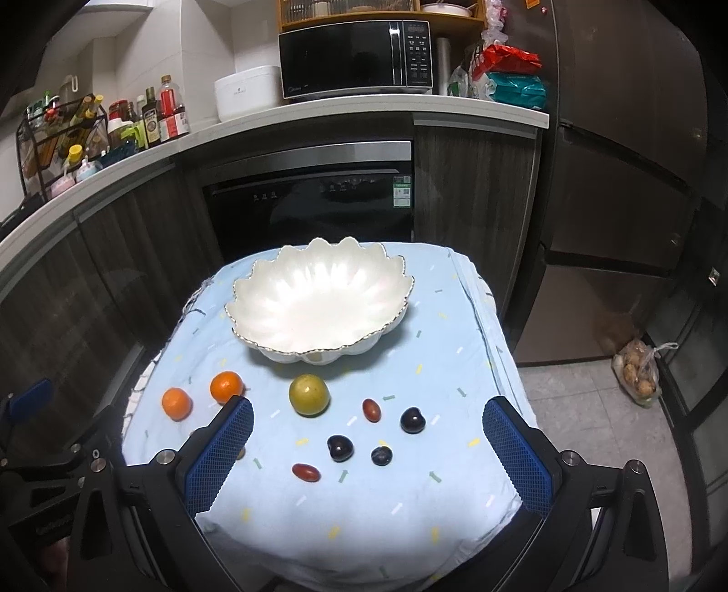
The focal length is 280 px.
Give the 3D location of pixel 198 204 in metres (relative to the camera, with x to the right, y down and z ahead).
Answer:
(-0.496, -0.322, 0.659)

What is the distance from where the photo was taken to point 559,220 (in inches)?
21.21

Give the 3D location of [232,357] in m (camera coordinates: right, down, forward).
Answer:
(-0.209, 0.064, 0.390)

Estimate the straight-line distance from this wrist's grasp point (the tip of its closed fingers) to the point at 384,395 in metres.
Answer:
0.212

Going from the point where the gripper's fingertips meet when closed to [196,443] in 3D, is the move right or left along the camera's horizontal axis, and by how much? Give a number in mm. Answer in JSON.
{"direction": "left", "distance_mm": 57}

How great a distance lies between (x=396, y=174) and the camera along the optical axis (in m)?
0.608

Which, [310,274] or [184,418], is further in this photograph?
[310,274]

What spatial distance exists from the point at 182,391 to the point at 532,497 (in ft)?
1.293

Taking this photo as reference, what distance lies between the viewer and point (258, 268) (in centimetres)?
46.0

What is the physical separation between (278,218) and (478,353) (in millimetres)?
609

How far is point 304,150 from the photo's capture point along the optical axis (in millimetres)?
573

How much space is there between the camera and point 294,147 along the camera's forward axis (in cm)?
56.8

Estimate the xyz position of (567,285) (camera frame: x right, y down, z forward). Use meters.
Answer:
(0.544, -0.082, 0.634)

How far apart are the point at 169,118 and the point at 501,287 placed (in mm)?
1147

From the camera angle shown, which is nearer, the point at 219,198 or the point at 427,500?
the point at 427,500

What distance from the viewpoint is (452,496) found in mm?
232

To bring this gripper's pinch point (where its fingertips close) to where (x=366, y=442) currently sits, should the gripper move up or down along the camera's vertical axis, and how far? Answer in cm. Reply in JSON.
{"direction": "down", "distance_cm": 10.3}

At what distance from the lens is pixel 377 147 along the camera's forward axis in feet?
1.849

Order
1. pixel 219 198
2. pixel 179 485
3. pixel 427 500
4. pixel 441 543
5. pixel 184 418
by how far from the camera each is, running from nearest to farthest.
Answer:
pixel 179 485 → pixel 441 543 → pixel 427 500 → pixel 184 418 → pixel 219 198

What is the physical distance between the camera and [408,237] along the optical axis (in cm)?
72.2

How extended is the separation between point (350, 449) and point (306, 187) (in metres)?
0.606

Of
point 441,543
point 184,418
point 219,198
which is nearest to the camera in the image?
point 441,543

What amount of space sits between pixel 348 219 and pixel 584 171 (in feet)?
2.021

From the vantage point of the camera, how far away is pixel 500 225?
2.197 feet

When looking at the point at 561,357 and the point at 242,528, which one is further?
the point at 561,357

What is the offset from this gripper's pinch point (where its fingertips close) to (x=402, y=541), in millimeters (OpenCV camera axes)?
(30, 176, 72)

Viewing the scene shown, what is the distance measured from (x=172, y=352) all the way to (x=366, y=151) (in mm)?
579
